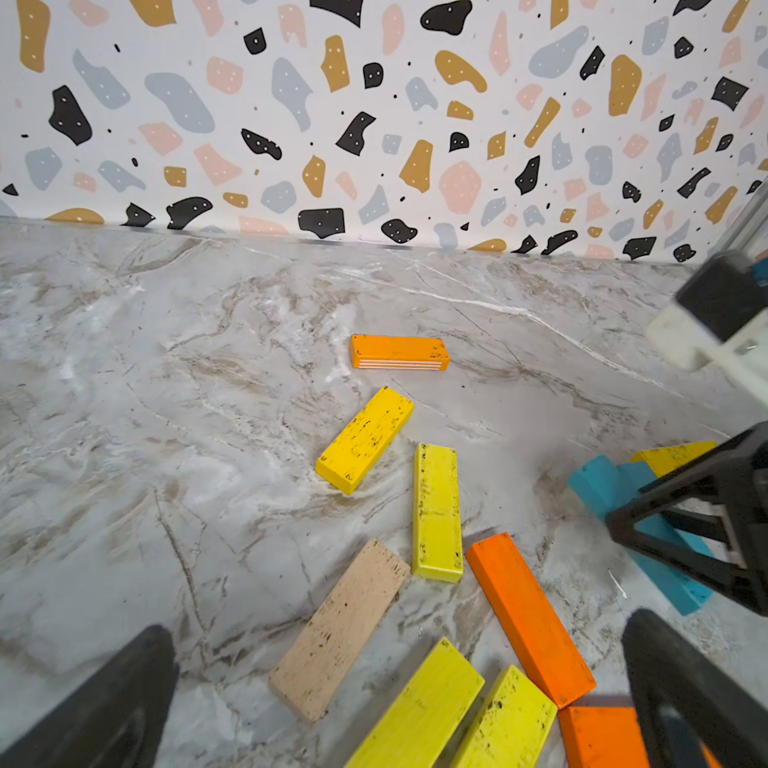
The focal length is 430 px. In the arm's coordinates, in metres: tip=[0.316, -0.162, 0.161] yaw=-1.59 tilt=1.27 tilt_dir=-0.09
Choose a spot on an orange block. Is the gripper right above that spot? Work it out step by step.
Orange block: at (554, 665)
Going straight down, the gripper lands at: (314, 759)
Offset right in the picture ≈ 0.124 m
Offset up in the picture ≈ 0.038 m
Picture right, in the arm's axes = (cos(yaw), sin(yaw)) = (cos(-1.59), sin(-1.59)) = (-0.019, -1.000)
Picture up, in the arm's axes = (-sin(yaw), cos(yaw)) = (1.000, -0.019)
Move = offset right * picture right + offset up * picture up = 0.124 * (-0.019, -1.000) + 0.038 * (1.000, -0.019) = (0.036, -0.125) m
New position = tip + move = (0.316, -0.162) + (0.036, -0.125) = (0.352, -0.287) m
Length of the move = sqrt(0.036^2 + (-0.125)^2) = 0.130 m
Lined up (within 0.02 m)? 0.130 >= 0.02, so no
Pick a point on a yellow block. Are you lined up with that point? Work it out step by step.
Yellow block: at (345, 462)
Going straight down, the gripper lands at: (314, 759)
Offset right in the picture ≈ 0.003 m
Offset up in the picture ≈ 0.146 m
Picture right, in the arm's axes = (cos(yaw), sin(yaw)) = (cos(-1.59), sin(-1.59)) = (-0.019, -1.000)
Picture up, in the arm's axes = (-sin(yaw), cos(yaw)) = (1.000, -0.019)
Move = offset right * picture right + offset up * picture up = 0.003 * (-0.019, -1.000) + 0.146 * (1.000, -0.019) = (0.146, -0.006) m
New position = tip + move = (0.316, -0.162) + (0.146, -0.006) = (0.462, -0.168) m
Length of the move = sqrt(0.146^2 + (-0.006)^2) = 0.146 m
Lined up (within 0.02 m)? 0.146 >= 0.02, so no
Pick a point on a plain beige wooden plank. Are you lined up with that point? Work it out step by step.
Plain beige wooden plank: at (311, 670)
Going straight down, the gripper lands at: (314, 759)
Offset right in the picture ≈ -0.007 m
Offset up in the picture ≈ 0.031 m
Picture right, in the arm's axes = (cos(yaw), sin(yaw)) = (cos(-1.59), sin(-1.59)) = (-0.019, -1.000)
Picture up, in the arm's axes = (-sin(yaw), cos(yaw)) = (1.000, -0.019)
Move = offset right * picture right + offset up * picture up = -0.007 * (-0.019, -1.000) + 0.031 * (1.000, -0.019) = (0.031, 0.006) m
New position = tip + move = (0.316, -0.162) + (0.031, 0.006) = (0.347, -0.156) m
Length of the move = sqrt(0.031^2 + 0.006^2) = 0.032 m
Lined up (within 0.02 m)? 0.032 >= 0.02, so no
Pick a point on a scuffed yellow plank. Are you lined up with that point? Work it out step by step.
Scuffed yellow plank: at (439, 526)
Going straight down, the gripper lands at: (314, 759)
Offset right in the picture ≈ 0.066 m
Offset up in the picture ≈ 0.109 m
Picture right, in the arm's axes = (cos(yaw), sin(yaw)) = (cos(-1.59), sin(-1.59)) = (-0.019, -1.000)
Picture up, in the arm's axes = (-sin(yaw), cos(yaw)) = (1.000, -0.019)
Move = offset right * picture right + offset up * picture up = 0.066 * (-0.019, -1.000) + 0.109 * (1.000, -0.019) = (0.108, -0.068) m
New position = tip + move = (0.316, -0.162) + (0.108, -0.068) = (0.424, -0.230) m
Length of the move = sqrt(0.108^2 + (-0.068)^2) = 0.128 m
Lined up (within 0.02 m)? 0.128 >= 0.02, so no
